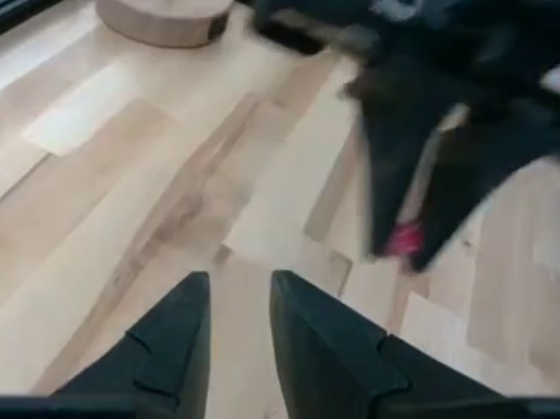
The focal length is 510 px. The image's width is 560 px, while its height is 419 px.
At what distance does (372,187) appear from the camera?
0.222m

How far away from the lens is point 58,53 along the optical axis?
0.427m

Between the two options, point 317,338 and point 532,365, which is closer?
point 317,338

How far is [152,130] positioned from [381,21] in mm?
250

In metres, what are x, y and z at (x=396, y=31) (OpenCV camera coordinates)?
(0.043, -0.067, 0.198)

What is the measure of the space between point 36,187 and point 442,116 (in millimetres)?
263

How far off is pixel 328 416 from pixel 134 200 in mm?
298

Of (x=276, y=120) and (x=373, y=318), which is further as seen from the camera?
(x=276, y=120)

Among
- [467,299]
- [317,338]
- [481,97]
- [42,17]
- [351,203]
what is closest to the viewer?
[317,338]

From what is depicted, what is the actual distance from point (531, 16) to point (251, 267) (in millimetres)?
218

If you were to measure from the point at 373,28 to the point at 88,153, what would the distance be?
0.247 meters

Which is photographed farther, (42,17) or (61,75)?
(42,17)

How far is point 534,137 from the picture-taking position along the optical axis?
8.23 inches

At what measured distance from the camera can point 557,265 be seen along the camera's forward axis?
0.446 metres

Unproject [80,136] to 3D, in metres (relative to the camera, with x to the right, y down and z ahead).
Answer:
(-0.155, -0.057, 0.373)

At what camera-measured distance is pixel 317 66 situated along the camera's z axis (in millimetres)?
539

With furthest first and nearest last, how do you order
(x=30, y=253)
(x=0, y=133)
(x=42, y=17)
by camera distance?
(x=42, y=17) → (x=0, y=133) → (x=30, y=253)

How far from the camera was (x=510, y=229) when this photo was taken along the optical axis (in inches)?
18.00

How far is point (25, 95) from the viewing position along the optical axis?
0.382 meters

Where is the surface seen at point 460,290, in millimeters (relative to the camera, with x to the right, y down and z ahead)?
(129, 59, 395)

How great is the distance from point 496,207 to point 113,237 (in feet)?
1.088

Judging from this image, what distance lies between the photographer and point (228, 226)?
0.363 meters

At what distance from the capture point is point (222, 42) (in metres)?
0.516
